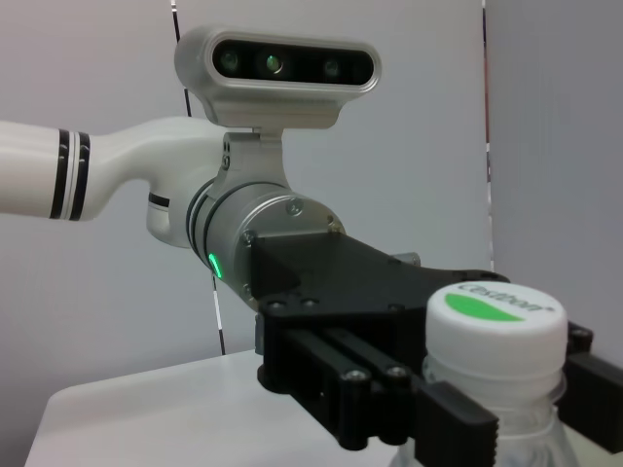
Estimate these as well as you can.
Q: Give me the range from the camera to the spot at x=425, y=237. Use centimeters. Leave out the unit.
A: 85
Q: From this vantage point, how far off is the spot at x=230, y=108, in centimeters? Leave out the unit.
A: 26
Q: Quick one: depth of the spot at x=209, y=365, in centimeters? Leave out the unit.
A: 76
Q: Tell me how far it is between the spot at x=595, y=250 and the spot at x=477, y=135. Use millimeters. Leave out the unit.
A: 251
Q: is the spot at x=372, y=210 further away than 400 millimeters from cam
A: yep
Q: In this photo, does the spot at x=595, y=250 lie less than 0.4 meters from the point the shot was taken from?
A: nope
